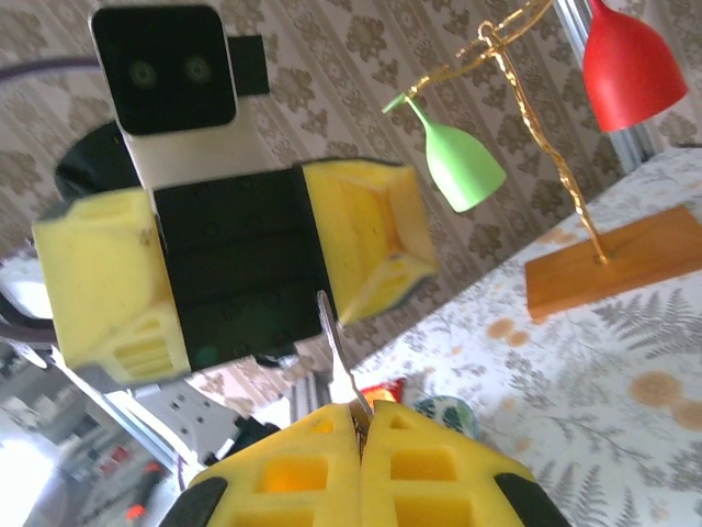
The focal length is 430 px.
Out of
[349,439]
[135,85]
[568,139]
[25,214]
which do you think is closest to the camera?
[349,439]

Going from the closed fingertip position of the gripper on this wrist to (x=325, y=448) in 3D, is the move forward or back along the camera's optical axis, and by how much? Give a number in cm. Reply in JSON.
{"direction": "back", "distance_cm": 2.2}

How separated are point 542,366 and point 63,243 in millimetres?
506

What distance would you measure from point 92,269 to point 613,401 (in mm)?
454

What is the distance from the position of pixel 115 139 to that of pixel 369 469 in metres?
0.21

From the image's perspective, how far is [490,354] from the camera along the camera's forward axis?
1.833ft

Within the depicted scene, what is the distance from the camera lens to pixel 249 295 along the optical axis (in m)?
0.16

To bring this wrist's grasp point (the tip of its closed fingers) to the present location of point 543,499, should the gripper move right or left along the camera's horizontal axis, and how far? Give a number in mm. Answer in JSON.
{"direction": "right", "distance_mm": 24}

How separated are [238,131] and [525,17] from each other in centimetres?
73.3

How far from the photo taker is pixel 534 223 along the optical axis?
80.8 cm

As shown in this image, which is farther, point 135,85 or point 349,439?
point 135,85

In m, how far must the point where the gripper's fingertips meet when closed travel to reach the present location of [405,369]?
0.57

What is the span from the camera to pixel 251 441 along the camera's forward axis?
0.45 meters

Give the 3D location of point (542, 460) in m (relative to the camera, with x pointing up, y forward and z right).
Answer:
(-0.184, 0.396, 0.176)

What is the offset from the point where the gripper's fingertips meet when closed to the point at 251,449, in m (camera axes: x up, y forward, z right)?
(0.004, -0.022, -0.018)

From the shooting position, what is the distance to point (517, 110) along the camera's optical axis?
2.455 ft

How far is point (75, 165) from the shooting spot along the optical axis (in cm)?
21.2

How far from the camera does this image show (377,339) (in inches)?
32.00

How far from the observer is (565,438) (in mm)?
400

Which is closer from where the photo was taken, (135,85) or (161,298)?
(161,298)

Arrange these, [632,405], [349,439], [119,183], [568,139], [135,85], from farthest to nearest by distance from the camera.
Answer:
[568,139] > [632,405] > [119,183] > [135,85] > [349,439]

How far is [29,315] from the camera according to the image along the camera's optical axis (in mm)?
375

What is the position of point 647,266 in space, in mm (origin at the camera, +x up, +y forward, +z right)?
(-4, 499, 346)

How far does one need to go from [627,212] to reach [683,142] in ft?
0.66

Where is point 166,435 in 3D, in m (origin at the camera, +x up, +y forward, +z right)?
(-0.176, 0.436, -0.193)

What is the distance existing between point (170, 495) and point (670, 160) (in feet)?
3.26

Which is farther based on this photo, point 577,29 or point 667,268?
point 577,29
